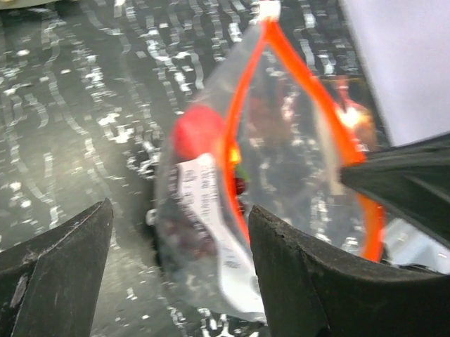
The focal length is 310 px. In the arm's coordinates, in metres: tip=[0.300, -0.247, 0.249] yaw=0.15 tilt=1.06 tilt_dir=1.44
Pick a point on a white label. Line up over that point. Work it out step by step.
White label: at (197, 184)
Spot straight below the gripper: (94, 208)
Gap right in the image ~ 0.046 m
Gap up in the image ~ 0.019 m
Image right, in the arm's axes = (cos(yaw), sin(yaw)) = (cos(0.15), sin(0.15)) = (0.989, 0.149)
Image up, in the arm's axes = (-sin(yaw), cos(yaw)) = (-0.149, 0.989)
Move = gap right * image right + gap up * image up = 0.046 * (0.989, 0.149) + 0.019 * (-0.149, 0.989) = (0.043, 0.026) m
New position = tip + move = (0.300, -0.247) + (0.043, 0.026) = (0.343, -0.221) m
Distance to move = sqrt(0.043**2 + 0.026**2) = 0.050 m
Lined up to begin with (within 0.02 m)? 0.050 >= 0.02, so no
